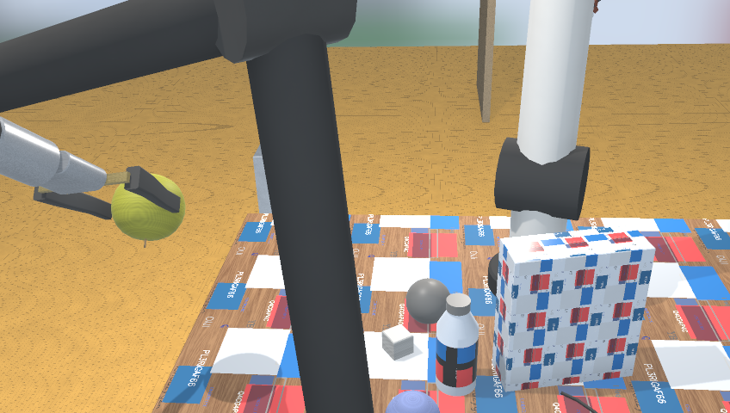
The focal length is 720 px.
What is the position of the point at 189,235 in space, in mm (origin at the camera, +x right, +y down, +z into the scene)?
(-701, 115, 2863)

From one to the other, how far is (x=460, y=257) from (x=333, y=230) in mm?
818

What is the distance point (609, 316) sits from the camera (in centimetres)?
88.5

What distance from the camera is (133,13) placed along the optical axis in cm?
40.8

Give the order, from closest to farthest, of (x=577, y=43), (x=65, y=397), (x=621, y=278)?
1. (x=621, y=278)
2. (x=577, y=43)
3. (x=65, y=397)

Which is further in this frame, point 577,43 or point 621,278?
point 577,43

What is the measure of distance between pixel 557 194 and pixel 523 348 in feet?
0.737

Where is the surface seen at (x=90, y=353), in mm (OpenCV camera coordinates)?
(-857, 459, 2234)

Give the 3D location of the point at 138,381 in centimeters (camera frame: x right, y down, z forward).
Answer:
(-67.0, 51.7, 211.1)

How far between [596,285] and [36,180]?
0.628 metres

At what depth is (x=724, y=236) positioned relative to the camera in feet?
4.068

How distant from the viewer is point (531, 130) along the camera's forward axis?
983 millimetres

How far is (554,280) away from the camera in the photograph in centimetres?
84.7

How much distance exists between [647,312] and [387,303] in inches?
15.18

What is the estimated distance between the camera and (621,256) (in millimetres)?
845

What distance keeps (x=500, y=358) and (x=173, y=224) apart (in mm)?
446

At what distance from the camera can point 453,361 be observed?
89.2 centimetres

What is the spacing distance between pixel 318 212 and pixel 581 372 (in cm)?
63.7

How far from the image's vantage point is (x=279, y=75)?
37.6 cm

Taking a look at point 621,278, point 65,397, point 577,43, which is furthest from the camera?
point 65,397

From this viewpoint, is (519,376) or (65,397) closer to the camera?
(519,376)

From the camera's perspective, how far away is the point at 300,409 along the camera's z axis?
906 millimetres

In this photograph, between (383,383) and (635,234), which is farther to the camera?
(383,383)
